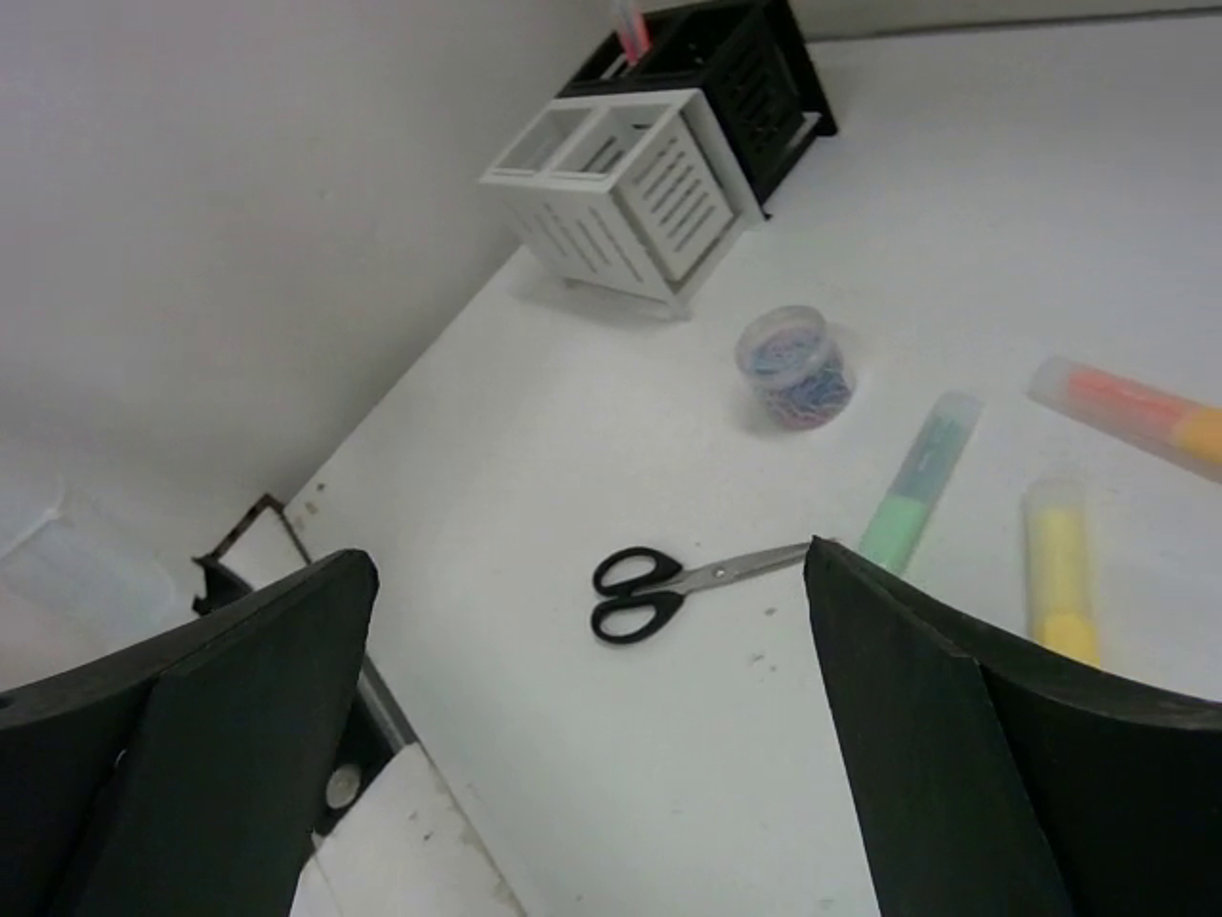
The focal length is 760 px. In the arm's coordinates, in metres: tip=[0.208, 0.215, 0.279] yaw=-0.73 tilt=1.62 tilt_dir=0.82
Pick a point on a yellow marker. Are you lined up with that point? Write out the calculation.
Yellow marker: at (1058, 558)
Where the gripper would land, going straight down: (917, 871)
Offset right in the image ≈ 0.099 m
Offset up in the image ≈ 0.113 m
Image right, in the arm's axes = (cos(yaw), sin(yaw)) = (cos(-0.73), sin(-0.73)) = (0.745, -0.667)
Image up, in the arm's axes = (-sin(yaw), cos(yaw)) = (0.667, 0.745)
Move = offset right · image right + offset up · image up = 0.099 · (0.745, -0.667) + 0.113 · (0.667, 0.745) = (0.149, 0.018) m
New position = tip + move = (0.208, 0.215) + (0.149, 0.018) = (0.357, 0.233) m
Distance to move = √(0.149² + 0.018²) = 0.150 m
Lined up (within 0.02 m)? 0.150 ≥ 0.02, so no
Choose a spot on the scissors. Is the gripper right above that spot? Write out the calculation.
Scissors: at (631, 593)
Where the gripper would land, going straight down: (917, 871)
Offset right in the image ≈ -0.128 m
Offset up in the image ≈ 0.174 m
Image right, in the arm's axes = (cos(yaw), sin(yaw)) = (cos(-0.73), sin(-0.73)) = (0.745, -0.667)
Image up, in the arm's axes = (-sin(yaw), cos(yaw)) = (0.667, 0.745)
Move = offset right · image right + offset up · image up = -0.128 · (0.745, -0.667) + 0.174 · (0.667, 0.745) = (0.021, 0.215) m
New position = tip + move = (0.208, 0.215) + (0.021, 0.215) = (0.229, 0.430) m
Distance to move = √(0.021² + 0.215²) = 0.216 m
Lined up (within 0.02 m)? 0.216 ≥ 0.02, so no
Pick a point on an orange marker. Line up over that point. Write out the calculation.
Orange marker: at (1110, 402)
Where the gripper would land, going straight down: (917, 871)
Offset right in the image ≈ 0.151 m
Offset up in the image ≈ 0.188 m
Image right, in the arm's axes = (cos(yaw), sin(yaw)) = (cos(-0.73), sin(-0.73)) = (0.745, -0.667)
Image up, in the arm's axes = (-sin(yaw), cos(yaw)) = (0.667, 0.745)
Move = offset right · image right + offset up · image up = 0.151 · (0.745, -0.667) + 0.188 · (0.667, 0.745) = (0.238, 0.039) m
New position = tip + move = (0.208, 0.215) + (0.238, 0.039) = (0.446, 0.254) m
Distance to move = √(0.238² + 0.039²) = 0.241 m
Lined up before moving (within 0.02 m)? 0.241 ≥ 0.02, so no
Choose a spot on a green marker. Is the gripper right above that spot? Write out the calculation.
Green marker: at (888, 543)
Where the gripper would land, going straight down: (917, 871)
Offset right in the image ≈ 0.029 m, after correcting for the viewing angle (in raw pixels, the point is left of the landing spot)
Offset up in the image ≈ 0.151 m
Image right, in the arm's axes = (cos(yaw), sin(yaw)) = (cos(-0.73), sin(-0.73)) = (0.745, -0.667)
Image up, in the arm's axes = (-sin(yaw), cos(yaw)) = (0.667, 0.745)
Move = offset right · image right + offset up · image up = 0.029 · (0.745, -0.667) + 0.151 · (0.667, 0.745) = (0.122, 0.093) m
New position = tip + move = (0.208, 0.215) + (0.122, 0.093) = (0.330, 0.308) m
Distance to move = √(0.122² + 0.093²) = 0.153 m
Lined up (within 0.02 m)? 0.153 ≥ 0.02, so no
